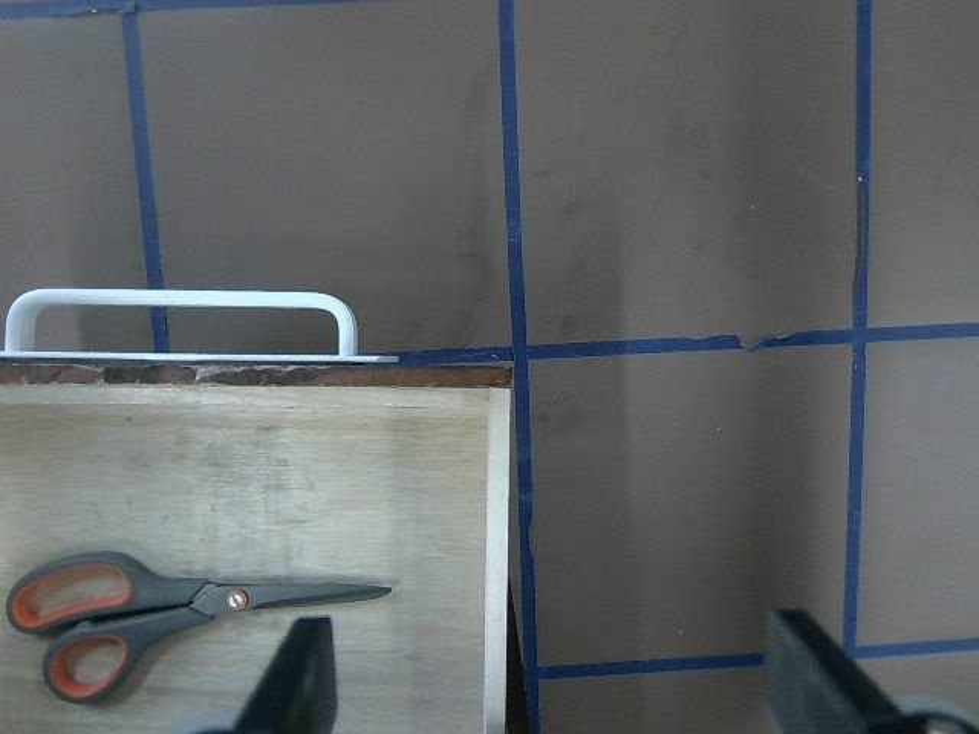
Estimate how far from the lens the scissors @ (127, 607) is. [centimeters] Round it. Roughly 37 centimeters from the viewpoint.
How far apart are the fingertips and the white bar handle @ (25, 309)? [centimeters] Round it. It's 31 centimeters.
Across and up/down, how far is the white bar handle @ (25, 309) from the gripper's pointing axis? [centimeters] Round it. Move 24 centimeters left and 7 centimeters up.
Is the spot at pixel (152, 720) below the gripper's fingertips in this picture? Yes.
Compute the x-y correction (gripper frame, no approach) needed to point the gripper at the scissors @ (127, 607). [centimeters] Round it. Move the gripper 20 centimeters left and 9 centimeters down.
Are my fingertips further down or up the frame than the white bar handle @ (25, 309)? The fingertips are further down in the frame.
